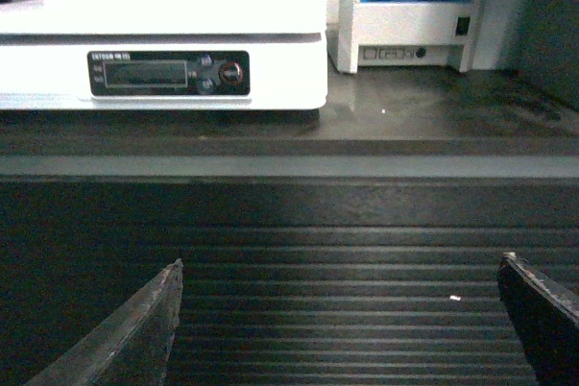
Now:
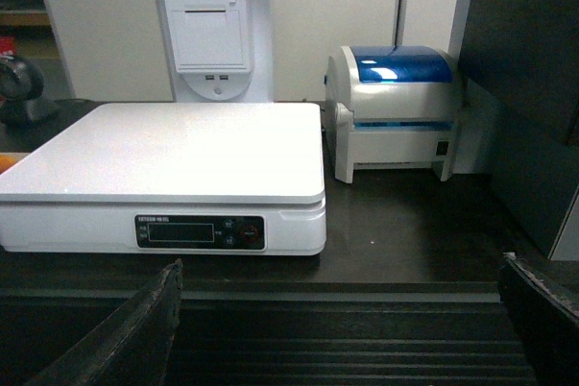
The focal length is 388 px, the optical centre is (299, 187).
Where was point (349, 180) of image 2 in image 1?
[354, 70]
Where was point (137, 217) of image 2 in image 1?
[90, 54]
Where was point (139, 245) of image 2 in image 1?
[93, 92]
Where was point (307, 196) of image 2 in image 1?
[303, 22]
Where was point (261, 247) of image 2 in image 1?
[246, 91]
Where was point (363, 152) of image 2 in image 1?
[370, 30]
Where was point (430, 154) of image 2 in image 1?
[448, 34]
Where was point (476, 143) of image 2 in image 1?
[501, 25]
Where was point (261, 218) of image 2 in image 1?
[246, 53]
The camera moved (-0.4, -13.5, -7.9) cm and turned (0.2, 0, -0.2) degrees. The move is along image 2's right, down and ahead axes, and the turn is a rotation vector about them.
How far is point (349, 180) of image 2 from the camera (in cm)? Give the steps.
Match in image 1: (354, 70)
Lens distortion: small
Corrected for the turn = (354, 70) rotated by (-0.2, 0, 0.2) degrees = (354, 72)
Disparity in y = 72 − 180 = -108 px
Pixels from centre = 72 − 187 = -115 px
Depth = (focal length × move down − pixels from centre × move ahead) ÷ disparity = (388 × (-13.5) − (-115) × (-7.9)) ÷ (-108) = (-5238 − 908.5) ÷ (-108) = -6146.5 ÷ (-108) = 56.9 cm
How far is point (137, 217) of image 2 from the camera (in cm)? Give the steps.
Match in image 1: (90, 54)
Lens distortion: small
Corrected for the turn = (90, 54) rotated by (-0.2, 0, 0.2) degrees = (91, 55)
Disparity in y = 55 − 217 = -162 px
Pixels from centre = 55 − 187 = -132 px
Depth = (focal length × move down − pixels from centre × move ahead) ÷ disparity = (388 × (-13.5) − (-132) × (-7.9)) ÷ (-162) = (-5238 − 1042.8) ÷ (-162) = -6280.8 ÷ (-162) = 38.8 cm
